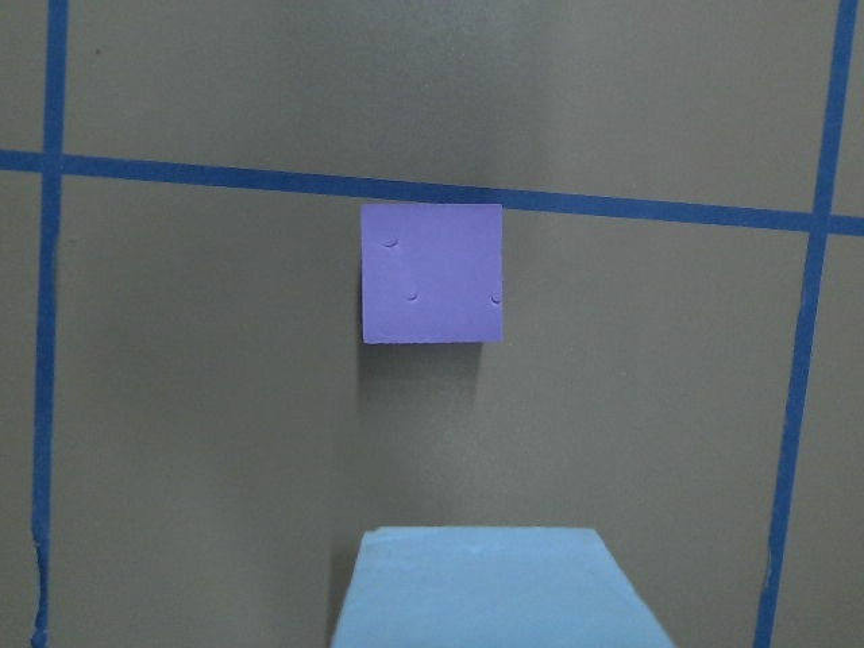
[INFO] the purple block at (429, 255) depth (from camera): 27.8 centimeters
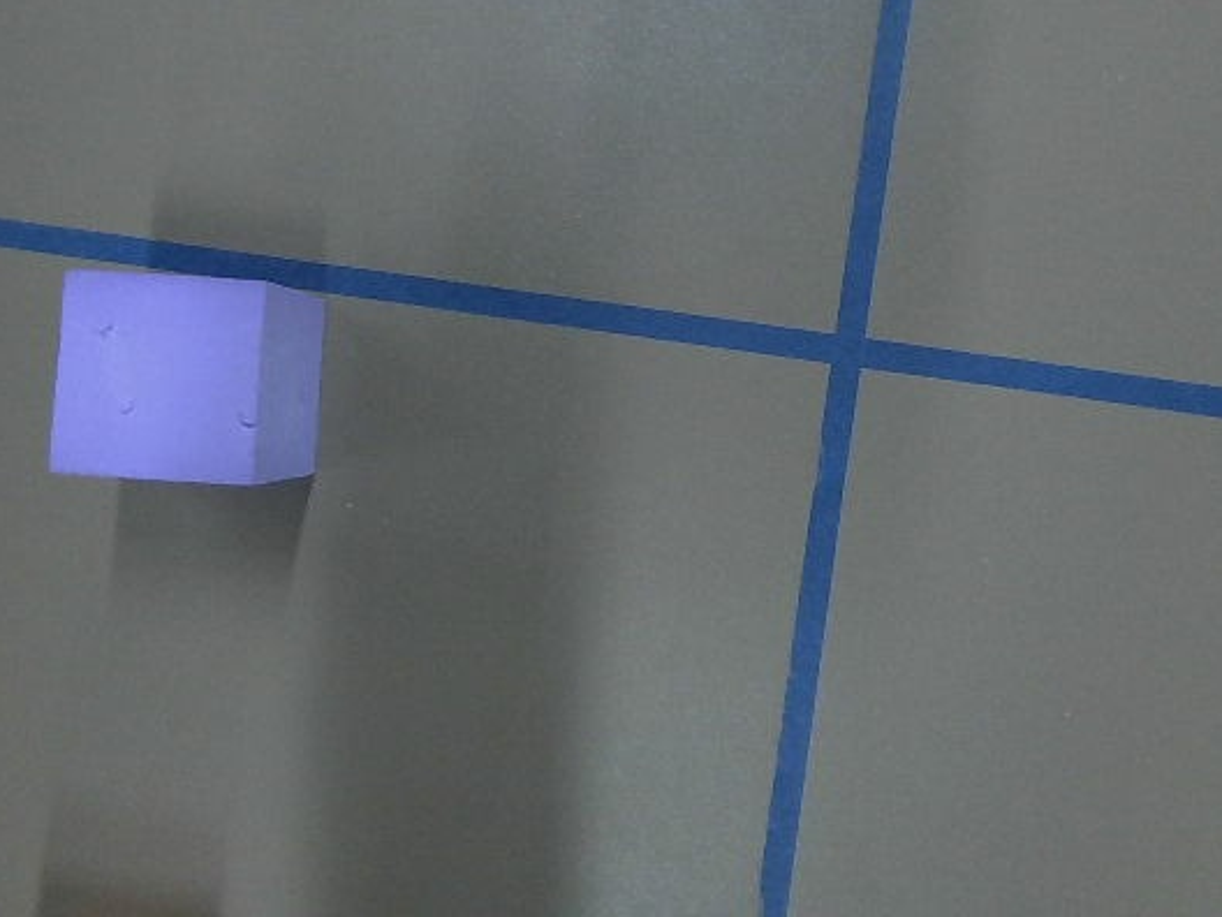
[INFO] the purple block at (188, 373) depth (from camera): 31.4 centimeters
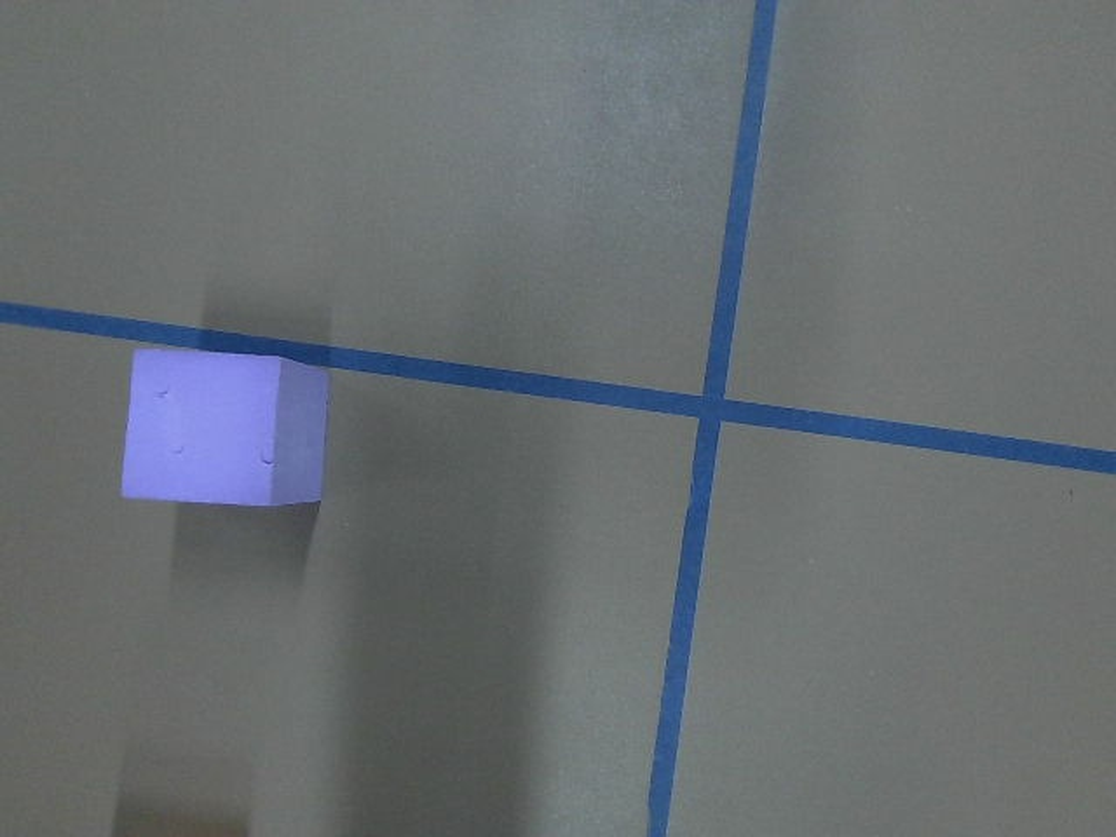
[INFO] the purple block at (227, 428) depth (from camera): 32.3 centimeters
